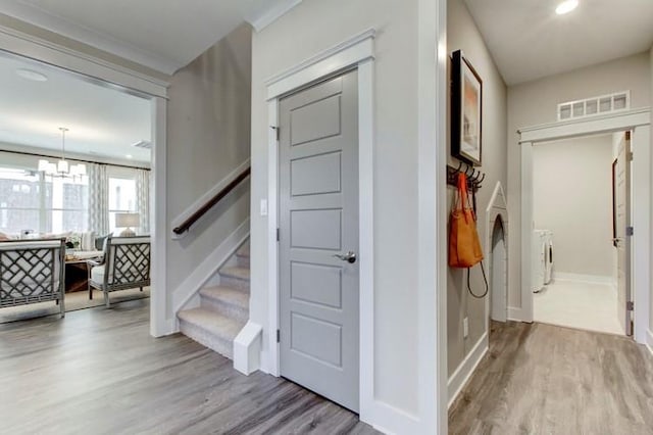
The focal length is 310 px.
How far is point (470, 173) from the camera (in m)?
2.26
